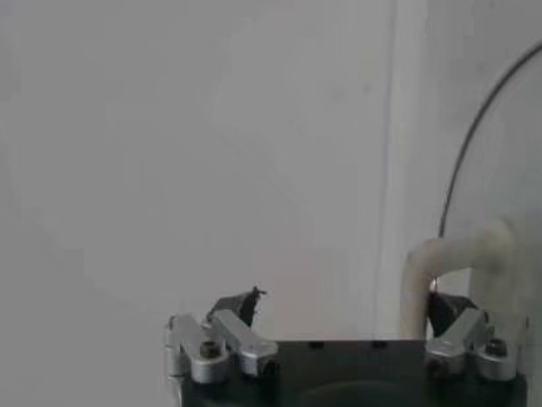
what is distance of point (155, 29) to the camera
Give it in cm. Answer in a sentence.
It's roughly 55.9 centimetres from the lens.
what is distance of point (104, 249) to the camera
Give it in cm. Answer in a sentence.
It's roughly 59.5 centimetres from the lens.
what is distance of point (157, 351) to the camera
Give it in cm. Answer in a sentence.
It's roughly 61.8 centimetres from the lens.
